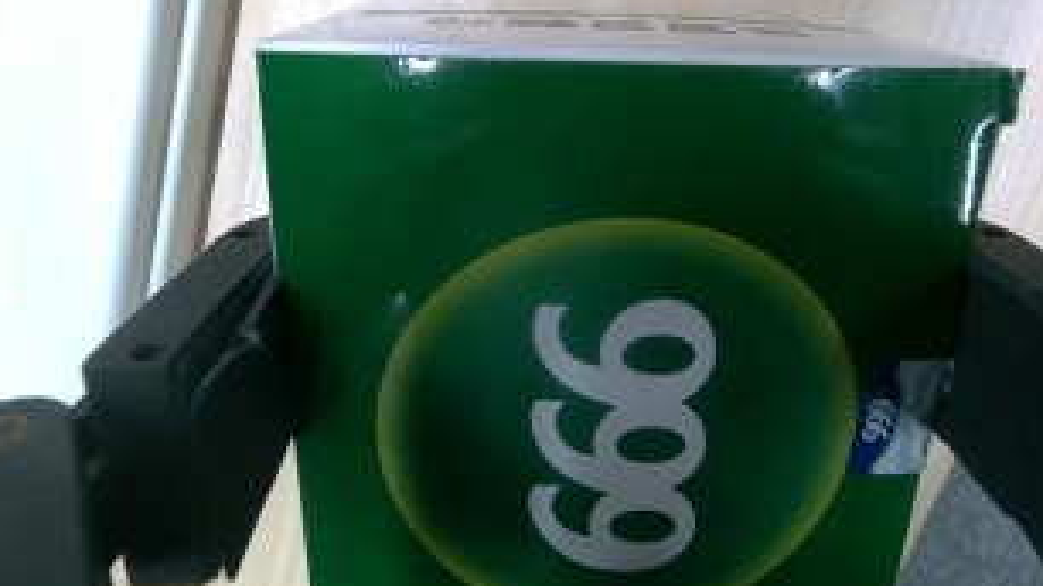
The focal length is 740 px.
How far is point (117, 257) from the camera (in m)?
0.183
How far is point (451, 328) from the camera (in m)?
0.078
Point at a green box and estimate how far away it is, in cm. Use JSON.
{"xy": [625, 209], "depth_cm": 7.5}
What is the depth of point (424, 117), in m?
0.072
